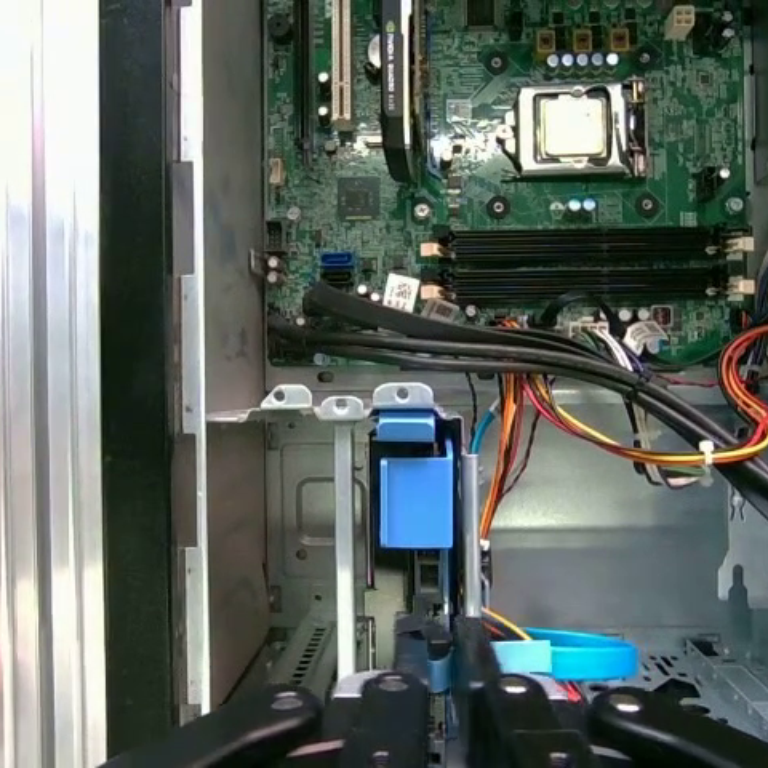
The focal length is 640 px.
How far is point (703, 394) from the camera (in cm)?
32.3
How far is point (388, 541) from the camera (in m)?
0.184
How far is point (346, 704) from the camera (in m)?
0.114
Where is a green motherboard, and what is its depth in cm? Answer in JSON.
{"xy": [631, 144], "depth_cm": 31.8}
